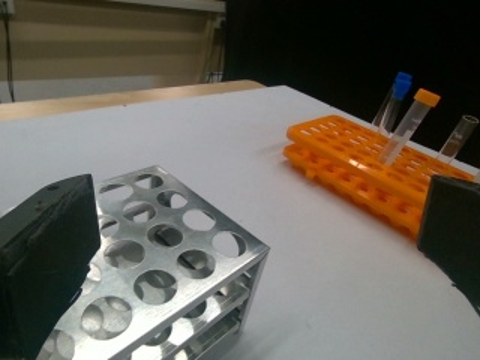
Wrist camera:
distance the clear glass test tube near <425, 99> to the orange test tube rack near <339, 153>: 4 inches
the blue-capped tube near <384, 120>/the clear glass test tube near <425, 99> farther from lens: The blue-capped tube
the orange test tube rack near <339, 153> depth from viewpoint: 14 inches
